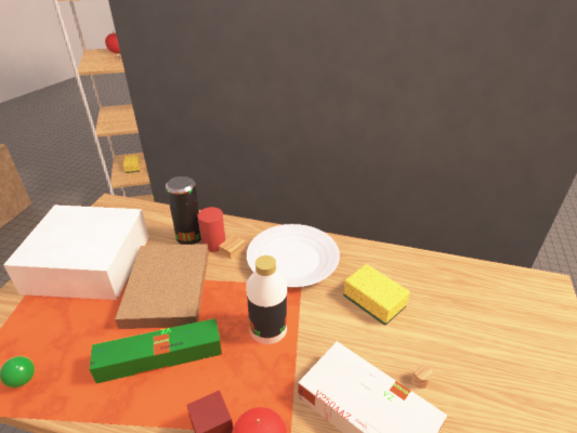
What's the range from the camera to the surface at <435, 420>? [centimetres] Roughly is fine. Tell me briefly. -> About 54 centimetres.
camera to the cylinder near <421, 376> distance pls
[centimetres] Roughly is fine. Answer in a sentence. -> I'd say 61 centimetres.
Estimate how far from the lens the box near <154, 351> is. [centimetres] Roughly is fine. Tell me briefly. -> Close to 63 centimetres.
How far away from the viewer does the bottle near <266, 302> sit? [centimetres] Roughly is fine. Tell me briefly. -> 62 centimetres or so.
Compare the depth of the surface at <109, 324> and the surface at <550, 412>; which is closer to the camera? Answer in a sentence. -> The surface at <550, 412> is in front.
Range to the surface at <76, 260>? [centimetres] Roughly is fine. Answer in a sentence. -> It's about 73 centimetres away.
